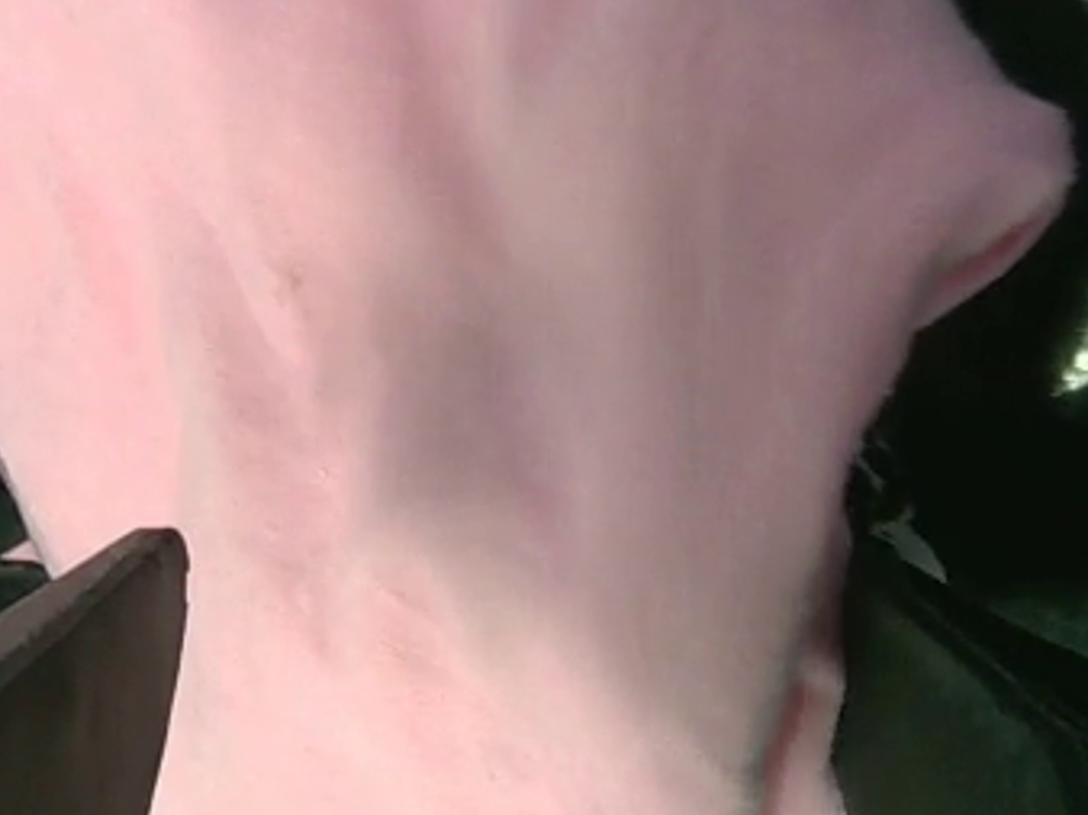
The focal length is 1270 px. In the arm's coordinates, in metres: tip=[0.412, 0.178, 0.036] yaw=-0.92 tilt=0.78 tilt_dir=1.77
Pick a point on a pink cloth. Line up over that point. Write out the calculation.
Pink cloth: pixel (442, 204)
Going straight down, the gripper lands at: (516, 541)
Gap right in the picture ≈ -0.015 m
Gap up in the picture ≈ 0.039 m
Picture right, in the arm's axes = (cos(yaw), sin(yaw)) = (cos(-0.92), sin(-0.92)) = (0.606, -0.796)
Picture up, in the arm's axes = (-sin(yaw), cos(yaw)) = (0.796, 0.606)
Move = gap right × picture right + gap up × picture up = -0.015 × (0.606, -0.796) + 0.039 × (0.796, 0.606) = (0.022, 0.036) m
Goal = tip + move = (0.412, 0.178) + (0.022, 0.036) = (0.434, 0.214) m
Distance to move = √(0.022² + 0.036²) = 0.042 m
Lined up before the move (within 0.02 m)? 0.042 ≥ 0.02, so no
